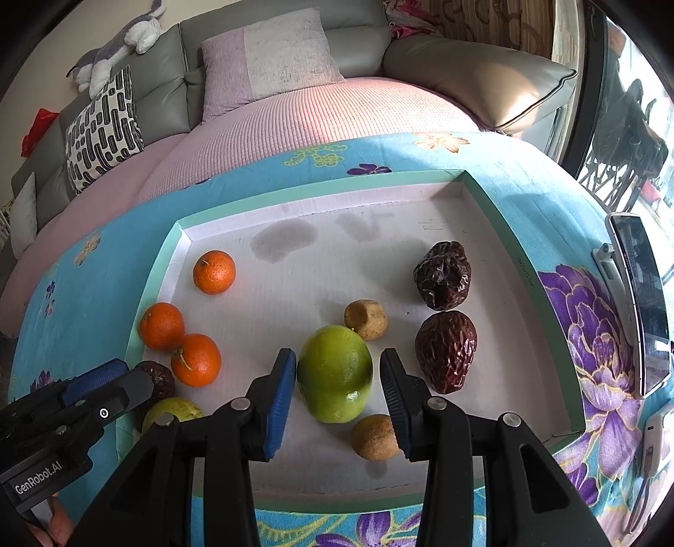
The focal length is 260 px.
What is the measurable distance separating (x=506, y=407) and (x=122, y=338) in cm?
32.5

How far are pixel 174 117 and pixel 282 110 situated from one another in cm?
58.8

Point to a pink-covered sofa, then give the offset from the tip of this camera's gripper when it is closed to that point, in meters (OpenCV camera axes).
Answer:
[316, 122], offset (-0.034, -0.322, 0.246)

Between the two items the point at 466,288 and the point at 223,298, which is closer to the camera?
the point at 466,288

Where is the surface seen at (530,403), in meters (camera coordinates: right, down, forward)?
(0.123, 0.072, 0.117)

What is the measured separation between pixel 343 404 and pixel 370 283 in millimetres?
93

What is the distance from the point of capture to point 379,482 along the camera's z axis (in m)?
0.112

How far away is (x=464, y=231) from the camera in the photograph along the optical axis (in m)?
0.197

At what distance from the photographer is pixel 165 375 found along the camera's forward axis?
14.0cm

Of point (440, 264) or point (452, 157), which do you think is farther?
point (452, 157)

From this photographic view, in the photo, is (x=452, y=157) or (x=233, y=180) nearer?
(x=452, y=157)

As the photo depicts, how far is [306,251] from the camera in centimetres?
20.8

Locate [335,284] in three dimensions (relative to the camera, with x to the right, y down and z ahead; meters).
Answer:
(0.000, -0.004, 0.186)

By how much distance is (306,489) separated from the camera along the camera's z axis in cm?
11.3

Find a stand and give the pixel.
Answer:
[621, 299]

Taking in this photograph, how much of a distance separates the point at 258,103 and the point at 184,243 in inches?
19.74

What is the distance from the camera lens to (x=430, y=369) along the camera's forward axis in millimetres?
126

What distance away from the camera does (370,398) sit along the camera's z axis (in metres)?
0.139

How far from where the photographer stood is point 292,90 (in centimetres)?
52.8
